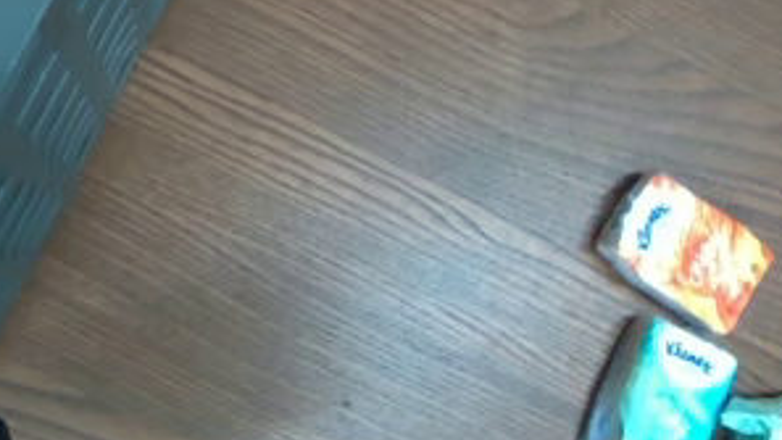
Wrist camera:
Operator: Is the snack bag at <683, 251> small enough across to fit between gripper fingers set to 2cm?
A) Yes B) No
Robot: B) No
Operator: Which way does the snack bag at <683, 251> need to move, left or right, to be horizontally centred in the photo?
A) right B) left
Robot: B) left
